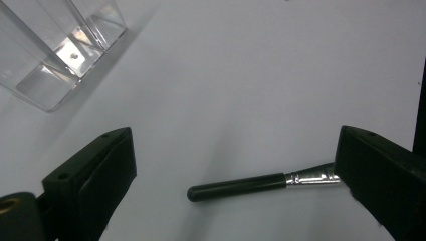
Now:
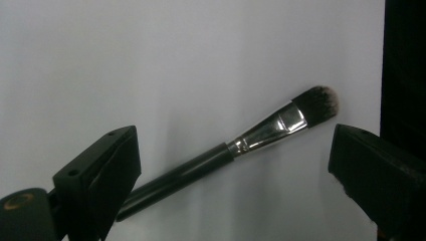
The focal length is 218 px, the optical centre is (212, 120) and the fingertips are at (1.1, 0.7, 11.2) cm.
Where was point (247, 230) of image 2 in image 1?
out of view
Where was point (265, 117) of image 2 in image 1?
[315, 165]
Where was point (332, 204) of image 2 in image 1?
out of view
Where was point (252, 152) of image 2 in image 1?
[302, 186]
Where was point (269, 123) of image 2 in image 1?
[317, 169]
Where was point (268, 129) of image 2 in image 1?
[316, 173]
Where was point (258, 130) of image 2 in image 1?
[309, 171]
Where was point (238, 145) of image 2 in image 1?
[292, 177]
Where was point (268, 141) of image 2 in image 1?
[315, 182]
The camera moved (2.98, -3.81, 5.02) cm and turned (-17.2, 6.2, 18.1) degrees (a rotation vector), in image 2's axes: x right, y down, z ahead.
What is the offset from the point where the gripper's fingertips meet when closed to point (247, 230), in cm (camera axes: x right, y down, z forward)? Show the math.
In image 1: out of view, so can't triangulate
Depth ≈ 12.3 cm
Right of the camera = (x − centre x) × depth / focal length = (247 − 212) × 12.3 / 218 = 2.0 cm
Down from the camera = (y − centre y) × depth / focal length = (230 − 120) × 12.3 / 218 = 6.2 cm
From the fingertips = (right, down, depth) − fingertips = (2.0, 6.2, 12.3) − (1.1, 0.7, 11.2) = (0.9, 5.5, 1.1) cm
Between the fingers? no
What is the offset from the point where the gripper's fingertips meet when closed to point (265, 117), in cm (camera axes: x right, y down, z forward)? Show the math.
In image 1: (315, 165)
Lens distortion: small
Without the rotation = (315, 165) rotated by (17.2, -6.2, -18.1) degrees = (286, 70)
Shift in y = 70 − 117 = -47 px
Pixels from centre = 70 − 120 = -50 px
Depth = (focal length × move down − pixels from centre × move ahead) / shift = (218 × (-3.81) − (-50) × 5.02) / (-47) = (-830.58 − (-251)) / (-47) = -579.58 / (-47) = 12.3 cm
Right of the camera = (x − centre x) × depth / focal length = (265 − 212) × 12.3 / 218 = 3.0 cm
Down from the camera = (y − centre y) × depth / focal length = (117 − 120) × 12.3 / 218 = -0.2 cm
From the fingertips = (right, down, depth) − fingertips = (3.0, -0.2, 12.3) − (1.1, 0.7, 11.2) = (1.9, -0.9, 1.1) cm
Between the fingers? maybe
